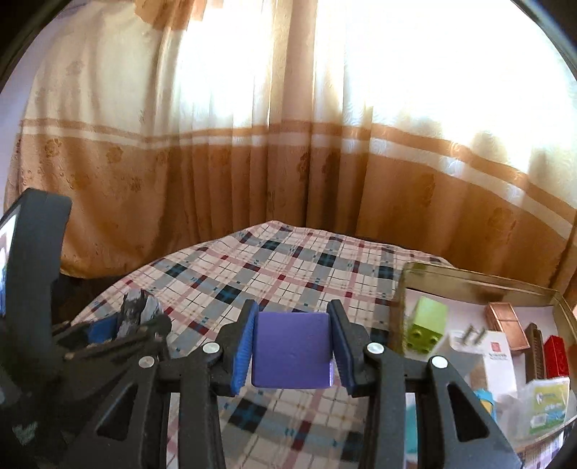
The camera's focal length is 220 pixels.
How far off is the purple block at (291, 349) from the plaid tablecloth at (273, 274)? Report lengths in centimetres. Digits only. Answer: 17.6
Along the viewing direction, how far away is the point at (193, 117)? Report lengths in centimetres. Digits only. Answer: 80.6
Compute the depth of the plaid tablecloth at (273, 274) in camera coordinates. Report lengths in centimetres. Digits only. Answer: 27.1
Along the viewing direction, how far away is the green brick at (427, 323)? Report lengths in centimetres. Digits only. Answer: 15.2
Length of the straight line joining the point at (416, 334) and the green brick at (427, 323)? Report lengths in centimetres. Digits only. Answer: 1.3
farther from camera: the point at (453, 345) than the gold tin box at (468, 279)? Answer: no
which is nearer, the point at (194, 291) or the purple block at (291, 349) Answer: purple block at (291, 349)
Identify whichever of the point at (416, 334) and the point at (267, 237) lies farther from the camera. Answer: point at (267, 237)
